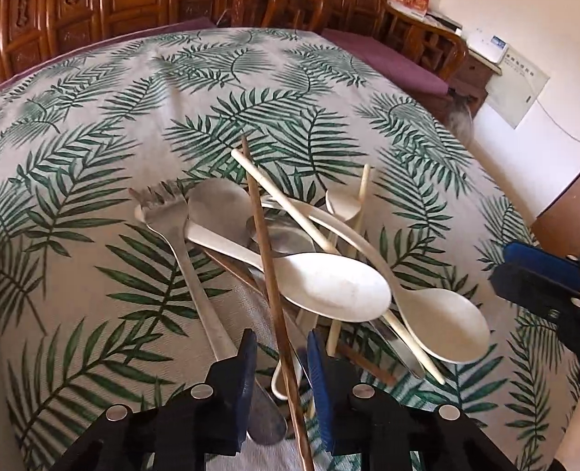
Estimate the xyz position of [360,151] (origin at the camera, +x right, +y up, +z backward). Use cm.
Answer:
(6.6, 8.0, -25.4)

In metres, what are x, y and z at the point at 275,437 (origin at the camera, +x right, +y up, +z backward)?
(-0.007, -0.094, -0.109)

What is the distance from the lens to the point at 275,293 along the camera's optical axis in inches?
5.46

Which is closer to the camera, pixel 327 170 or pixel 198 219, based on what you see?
pixel 198 219

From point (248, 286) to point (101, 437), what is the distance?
11.2cm

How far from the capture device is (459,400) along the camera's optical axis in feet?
0.439

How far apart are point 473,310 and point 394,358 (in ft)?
0.206

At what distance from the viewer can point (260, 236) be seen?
0.509ft

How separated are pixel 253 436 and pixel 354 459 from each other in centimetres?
5.4

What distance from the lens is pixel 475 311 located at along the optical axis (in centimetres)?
14.9

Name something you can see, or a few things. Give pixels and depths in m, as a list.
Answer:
- metal fork (154, 216): 0.151 m
- brown chopstick (270, 258): 0.148 m
- leaf-print tablecloth (76, 147): 0.194 m

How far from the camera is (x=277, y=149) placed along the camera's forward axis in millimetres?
229

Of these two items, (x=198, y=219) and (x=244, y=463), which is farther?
(x=198, y=219)

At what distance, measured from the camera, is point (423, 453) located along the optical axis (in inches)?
2.17

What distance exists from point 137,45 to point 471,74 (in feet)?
4.869

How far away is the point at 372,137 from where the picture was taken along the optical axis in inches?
10.89

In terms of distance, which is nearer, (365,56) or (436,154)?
(436,154)

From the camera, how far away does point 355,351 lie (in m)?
0.141
